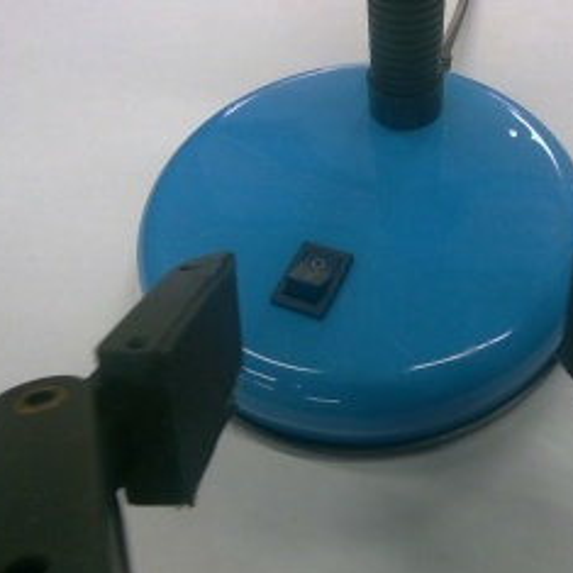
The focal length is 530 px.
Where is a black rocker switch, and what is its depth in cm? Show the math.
Location: (306, 288)
Endpoints: (289, 267), (334, 290)
Size in the image = √((334 − 289)² + (290 − 267)²) = 51 px
Real size ≈ 1.4 cm
Depth = focal length × real size ÷ size in the image = 530 × 1.4 ÷ 51 = 14.5 cm
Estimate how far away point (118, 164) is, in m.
0.207
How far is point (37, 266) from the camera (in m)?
0.181
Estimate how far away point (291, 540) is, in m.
0.131
